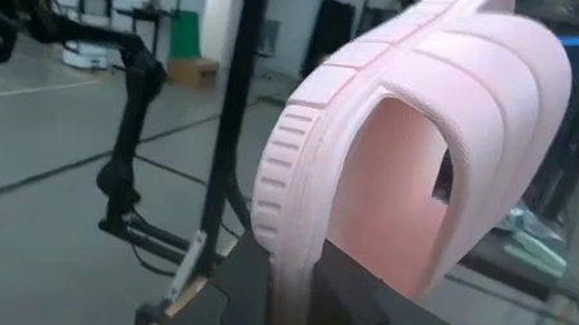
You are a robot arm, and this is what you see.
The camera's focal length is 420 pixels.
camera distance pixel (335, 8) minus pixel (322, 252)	6.55 m
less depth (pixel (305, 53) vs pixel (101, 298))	pixel (101, 298)
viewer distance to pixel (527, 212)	1.27 m
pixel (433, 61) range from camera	0.11 m
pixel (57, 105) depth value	4.32 m
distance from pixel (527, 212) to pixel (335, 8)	5.94 m
